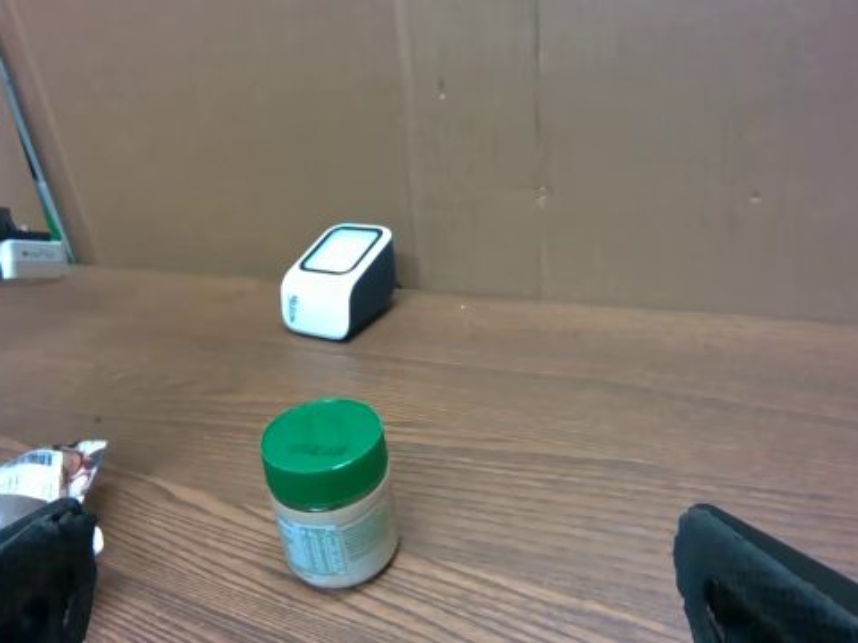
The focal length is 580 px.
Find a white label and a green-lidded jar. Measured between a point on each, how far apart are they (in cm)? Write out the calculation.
White label: at (29, 475), depth ≈ 34.5 cm
Green-lidded jar: at (322, 443), depth ≈ 30.1 cm
Offset in the image plane ≈ 18.5 cm
Depth offset = 34.5 − 30.1 = 4.4 cm
Straight-line distance = √(offset in the image plane² + depth offset²) = √(18.5² + 4.4²) = 19.0 cm
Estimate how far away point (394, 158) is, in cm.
65.7
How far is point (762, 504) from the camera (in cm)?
34.1
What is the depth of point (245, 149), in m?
0.747
